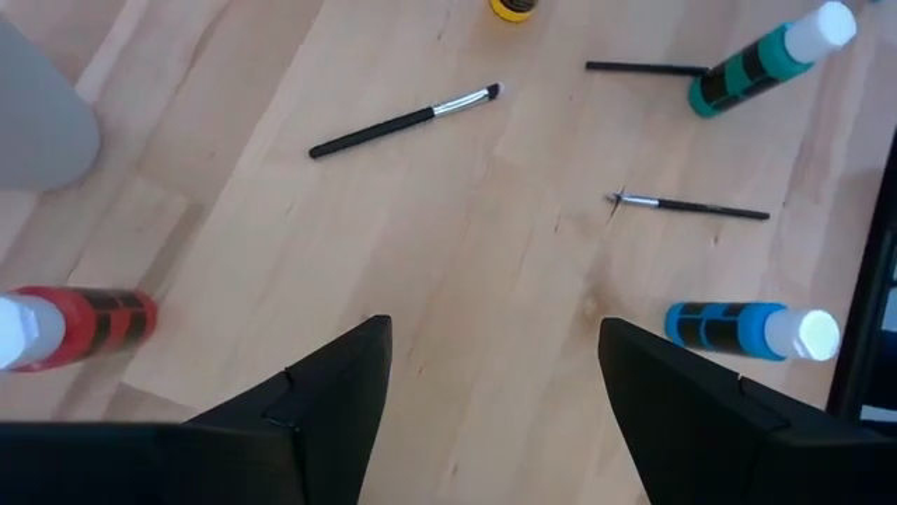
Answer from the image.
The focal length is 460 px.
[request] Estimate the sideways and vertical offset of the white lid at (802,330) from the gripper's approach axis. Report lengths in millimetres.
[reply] 173 millimetres right, 61 millimetres down.
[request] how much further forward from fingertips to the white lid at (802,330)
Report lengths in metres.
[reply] 0.113 metres.
